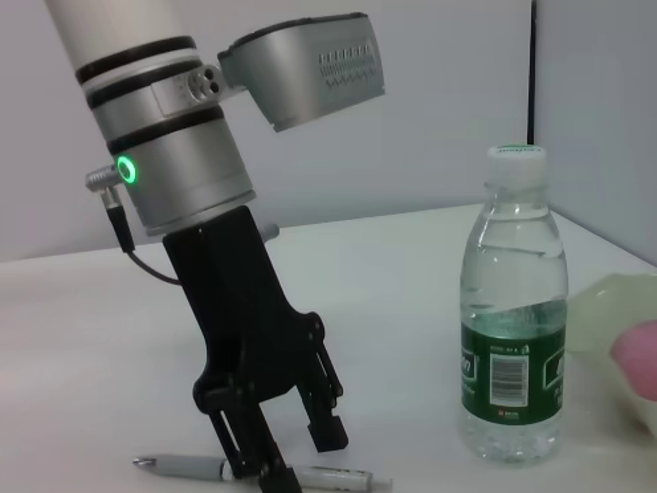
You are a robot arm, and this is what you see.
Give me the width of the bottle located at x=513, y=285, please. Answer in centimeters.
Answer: 5.7
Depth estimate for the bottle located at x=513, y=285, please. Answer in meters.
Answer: 0.424
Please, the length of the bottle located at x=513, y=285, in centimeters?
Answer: 18.1
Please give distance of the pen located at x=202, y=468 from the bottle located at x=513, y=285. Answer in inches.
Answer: 8.1
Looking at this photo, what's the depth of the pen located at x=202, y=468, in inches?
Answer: 18.0
